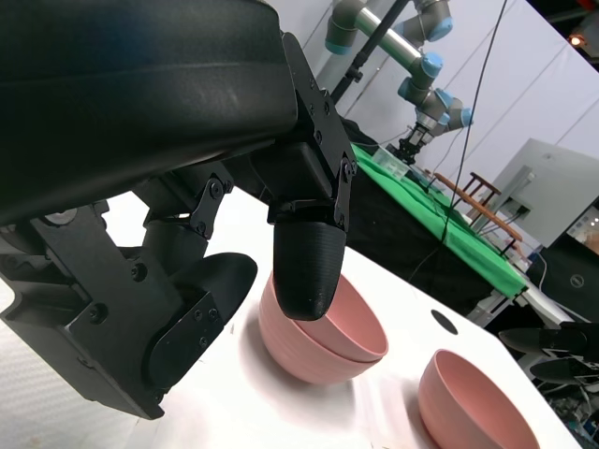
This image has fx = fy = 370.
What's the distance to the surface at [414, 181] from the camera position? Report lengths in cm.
129.4 centimetres.
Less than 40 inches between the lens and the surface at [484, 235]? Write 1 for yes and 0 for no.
0
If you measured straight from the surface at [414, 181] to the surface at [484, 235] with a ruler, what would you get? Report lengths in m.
0.429 metres.
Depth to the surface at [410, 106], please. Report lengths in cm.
200.8 centimetres.
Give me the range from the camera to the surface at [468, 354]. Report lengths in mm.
595 millimetres.
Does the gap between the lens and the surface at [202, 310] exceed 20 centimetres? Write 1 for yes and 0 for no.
0
